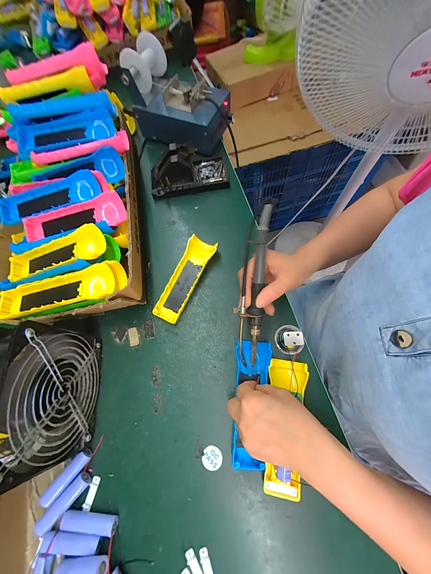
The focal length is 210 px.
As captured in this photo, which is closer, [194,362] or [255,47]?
[194,362]

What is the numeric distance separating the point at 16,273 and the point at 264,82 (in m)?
0.94

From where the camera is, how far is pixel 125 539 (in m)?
0.27

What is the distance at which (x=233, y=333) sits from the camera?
1.123ft

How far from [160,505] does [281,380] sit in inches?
8.71

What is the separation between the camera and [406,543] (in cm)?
17.3

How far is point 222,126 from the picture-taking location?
45.0cm

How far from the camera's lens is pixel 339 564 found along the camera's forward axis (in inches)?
9.69

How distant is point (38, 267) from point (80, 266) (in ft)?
0.35

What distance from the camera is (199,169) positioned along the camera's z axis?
45.3 cm

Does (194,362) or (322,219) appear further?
(322,219)

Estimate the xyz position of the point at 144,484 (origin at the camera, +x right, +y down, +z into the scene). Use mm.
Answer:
(-94, 260, 283)

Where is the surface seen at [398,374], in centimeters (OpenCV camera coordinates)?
(15.2, 7.3, 17.8)

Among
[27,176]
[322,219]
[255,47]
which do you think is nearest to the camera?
[27,176]

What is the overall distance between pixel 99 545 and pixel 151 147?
2.219 ft

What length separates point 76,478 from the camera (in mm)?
279

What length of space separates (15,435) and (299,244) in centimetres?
124.4

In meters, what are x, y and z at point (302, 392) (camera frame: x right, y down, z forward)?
(0.114, 0.139, 0.282)

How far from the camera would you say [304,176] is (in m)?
0.92

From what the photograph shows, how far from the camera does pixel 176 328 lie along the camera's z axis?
35.1 centimetres

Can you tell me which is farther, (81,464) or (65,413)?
(81,464)

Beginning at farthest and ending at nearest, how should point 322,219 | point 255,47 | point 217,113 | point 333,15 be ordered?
point 322,219, point 255,47, point 217,113, point 333,15

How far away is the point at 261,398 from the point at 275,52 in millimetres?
1031
